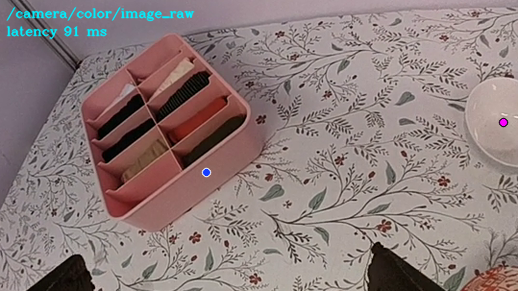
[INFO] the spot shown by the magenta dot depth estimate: 29.2 centimeters
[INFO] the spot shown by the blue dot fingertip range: 31.7 centimeters
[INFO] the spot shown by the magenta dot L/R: right
